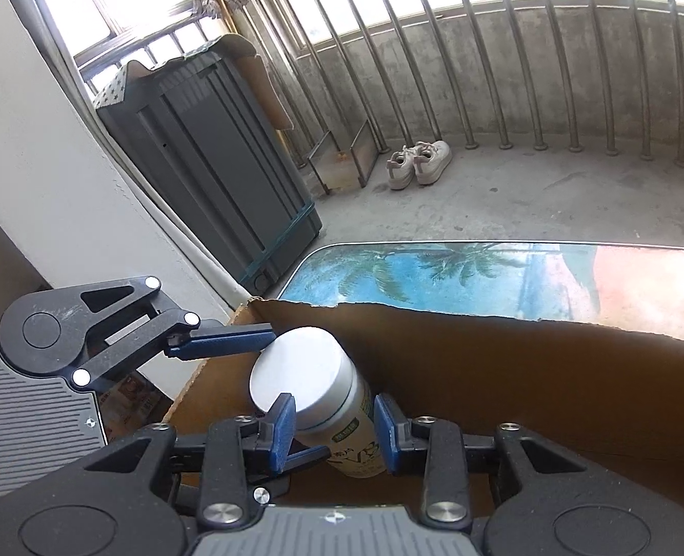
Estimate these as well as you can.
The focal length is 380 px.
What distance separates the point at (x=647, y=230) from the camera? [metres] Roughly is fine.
about 0.79m

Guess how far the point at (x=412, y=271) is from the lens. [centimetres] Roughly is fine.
about 35cm

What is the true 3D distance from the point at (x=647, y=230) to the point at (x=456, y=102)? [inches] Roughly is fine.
about 35in

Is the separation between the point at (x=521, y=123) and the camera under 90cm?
no

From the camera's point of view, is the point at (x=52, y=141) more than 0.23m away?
yes

